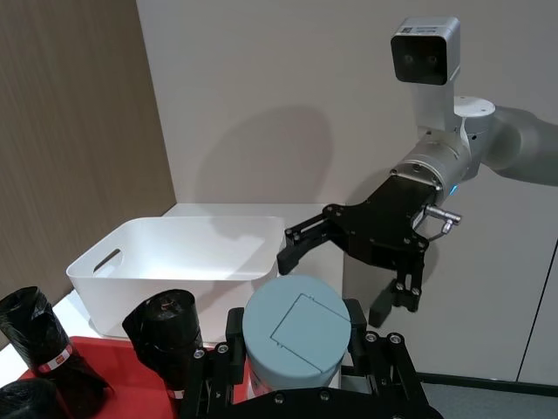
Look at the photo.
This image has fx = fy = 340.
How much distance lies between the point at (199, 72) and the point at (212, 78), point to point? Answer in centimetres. 4 centimetres.
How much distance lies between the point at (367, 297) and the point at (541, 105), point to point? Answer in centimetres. 67 centimetres.
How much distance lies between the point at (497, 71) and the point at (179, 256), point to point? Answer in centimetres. 79 centimetres.
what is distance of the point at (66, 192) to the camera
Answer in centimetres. 62 centimetres.
